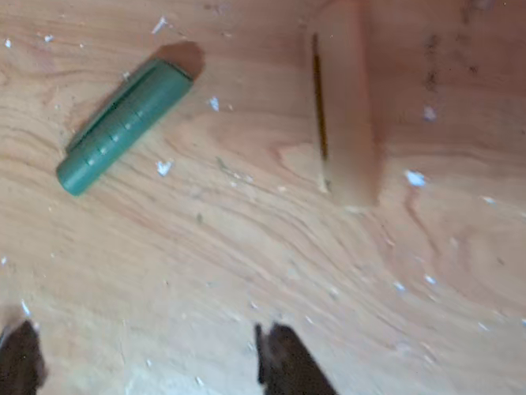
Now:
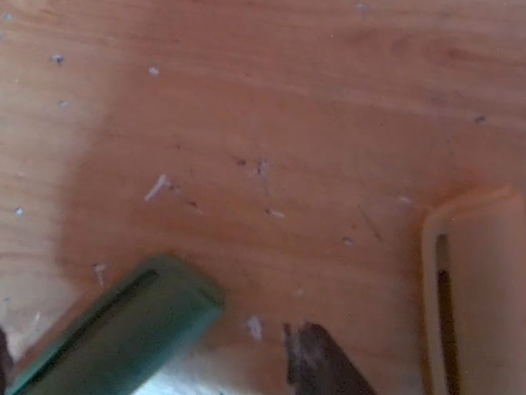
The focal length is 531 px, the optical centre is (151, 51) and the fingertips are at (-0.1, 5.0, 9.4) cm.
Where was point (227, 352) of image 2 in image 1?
[198, 119]
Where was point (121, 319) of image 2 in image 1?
[136, 93]
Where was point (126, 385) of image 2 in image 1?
[139, 129]
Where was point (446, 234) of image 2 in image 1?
[317, 32]
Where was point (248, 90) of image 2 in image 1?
out of view
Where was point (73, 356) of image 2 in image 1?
[109, 116]
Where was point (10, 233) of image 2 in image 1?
[76, 58]
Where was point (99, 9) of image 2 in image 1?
out of view
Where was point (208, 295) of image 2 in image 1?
[185, 76]
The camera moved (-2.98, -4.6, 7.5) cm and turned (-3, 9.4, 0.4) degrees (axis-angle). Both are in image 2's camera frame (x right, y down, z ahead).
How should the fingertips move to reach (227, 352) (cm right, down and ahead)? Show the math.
In image 1: (198, 119)
Lens distortion: small
Corrected for the turn = (198, 119) rotated by (3, -9.4, -0.4) degrees = (111, 91)
Disparity in y = 91 - 352 = -261 px
Pixels from centre = 91 - 51 = 40 px
Depth = (focal length * move down - pixels from centre * move ahead) / disparity = (531 * (-4.6) - 40 * 7.5) / (-261) = (-2442.6 - 300) / (-261) = -2742.6 / (-261) = 10.5 cm
Right of the camera: about 1.5 cm
Down from the camera: about 5.6 cm
From the fingertips = (right, down, depth) - fingertips = (1.5, 5.6, 10.5) - (-0.1, 5.0, 9.4) = (1.6, 0.6, 1.1) cm
Is that point where the fingertips would close? maybe
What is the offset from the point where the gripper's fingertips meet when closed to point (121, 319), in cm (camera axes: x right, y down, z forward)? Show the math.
In image 1: (136, 93)
Lens distortion: small
Corrected for the turn = (136, 93) rotated by (3, -9.4, -0.4) degrees = (48, 66)
Disparity in y = 66 - 319 = -253 px
Pixels from centre = 66 - 51 = 15 px
Depth = (focal length * move down - pixels from centre * move ahead) / disparity = (531 * (-4.6) - 15 * 7.5) / (-253) = (-2442.6 - 112.5) / (-253) = -2555.1 / (-253) = 10.1 cm
Right of the camera: about -0.6 cm
Down from the camera: about 4.8 cm
From the fingertips = (right, down, depth) - fingertips = (-0.6, 4.8, 10.1) - (-0.1, 5.0, 9.4) = (-0.5, -0.2, 0.7) cm
Is that point where the fingertips would close? maybe
